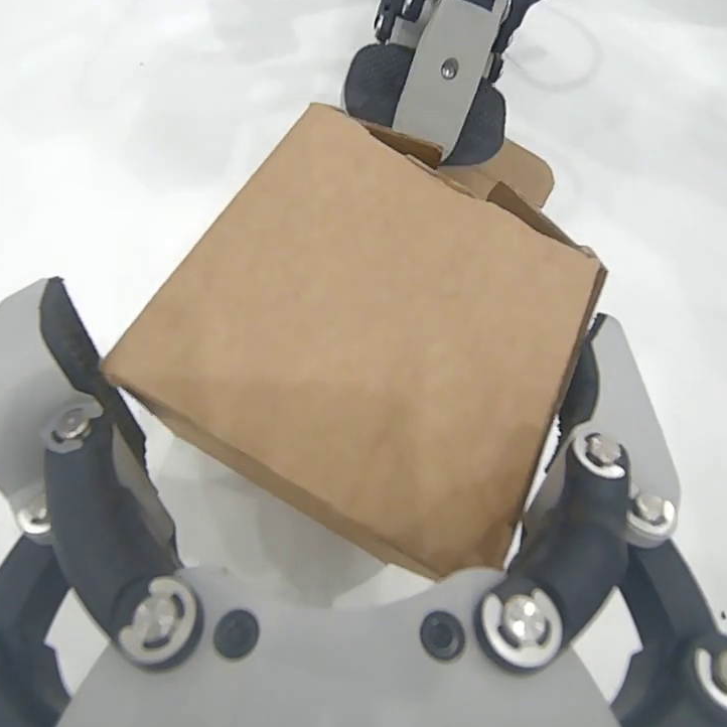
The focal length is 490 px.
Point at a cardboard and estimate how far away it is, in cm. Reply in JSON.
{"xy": [368, 336], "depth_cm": 9.4}
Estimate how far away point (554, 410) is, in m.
0.10
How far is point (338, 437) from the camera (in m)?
0.09
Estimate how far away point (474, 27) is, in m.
0.14
